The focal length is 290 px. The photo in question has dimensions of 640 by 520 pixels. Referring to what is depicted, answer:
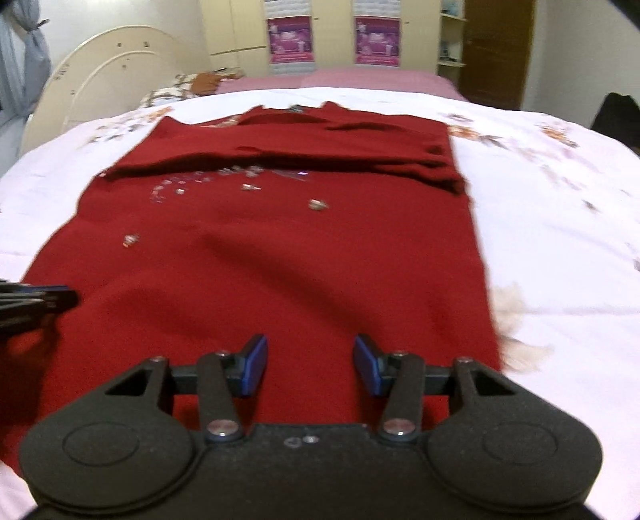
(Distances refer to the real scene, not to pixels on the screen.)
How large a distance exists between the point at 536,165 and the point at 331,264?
1.129ft

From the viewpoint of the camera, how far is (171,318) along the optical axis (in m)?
0.17

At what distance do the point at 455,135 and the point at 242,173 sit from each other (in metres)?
0.30

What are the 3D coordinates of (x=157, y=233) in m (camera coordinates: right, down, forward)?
(-0.130, -0.032, 0.226)

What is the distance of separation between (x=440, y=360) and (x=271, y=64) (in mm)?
2791

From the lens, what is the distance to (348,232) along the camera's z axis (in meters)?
0.21

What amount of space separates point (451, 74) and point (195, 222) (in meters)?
3.14

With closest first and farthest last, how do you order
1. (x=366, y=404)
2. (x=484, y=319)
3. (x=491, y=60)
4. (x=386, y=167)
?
(x=366, y=404) < (x=484, y=319) < (x=386, y=167) < (x=491, y=60)

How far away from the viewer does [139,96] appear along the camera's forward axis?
4.559 feet

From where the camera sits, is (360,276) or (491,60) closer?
(360,276)

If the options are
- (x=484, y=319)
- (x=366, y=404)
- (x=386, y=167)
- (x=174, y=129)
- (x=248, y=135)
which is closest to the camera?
(x=366, y=404)

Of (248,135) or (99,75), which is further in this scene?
(99,75)

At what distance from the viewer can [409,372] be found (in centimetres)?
8.5

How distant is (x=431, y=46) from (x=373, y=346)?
9.036 ft

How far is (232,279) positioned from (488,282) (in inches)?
6.92

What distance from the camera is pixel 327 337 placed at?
0.16 meters

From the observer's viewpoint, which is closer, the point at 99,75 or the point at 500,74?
the point at 99,75

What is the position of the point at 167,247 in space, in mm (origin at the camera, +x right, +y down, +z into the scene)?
(-112, -19, 212)

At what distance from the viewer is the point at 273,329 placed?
0.539 ft

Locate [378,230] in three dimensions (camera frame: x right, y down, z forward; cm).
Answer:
(4.9, -3.0, 21.4)

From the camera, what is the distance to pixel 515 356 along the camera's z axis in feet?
0.47

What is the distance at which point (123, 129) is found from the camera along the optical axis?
0.50m

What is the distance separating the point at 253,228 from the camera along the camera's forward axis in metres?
0.22
